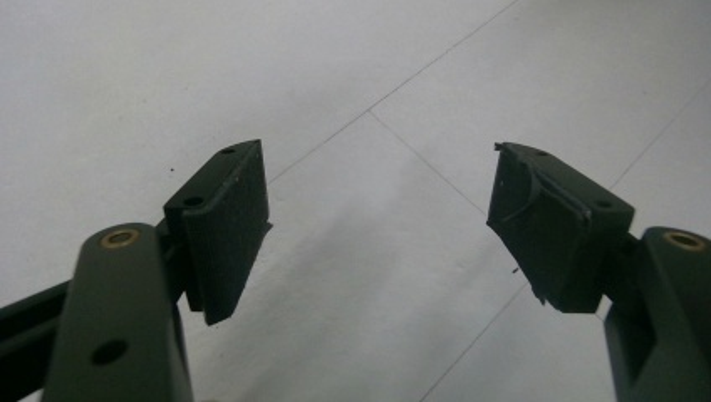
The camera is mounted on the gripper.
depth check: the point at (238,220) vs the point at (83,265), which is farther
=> point at (238,220)
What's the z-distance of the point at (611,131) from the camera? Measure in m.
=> 0.154
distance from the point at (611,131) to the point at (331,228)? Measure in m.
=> 0.126
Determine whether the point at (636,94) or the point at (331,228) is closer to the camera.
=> point at (331,228)
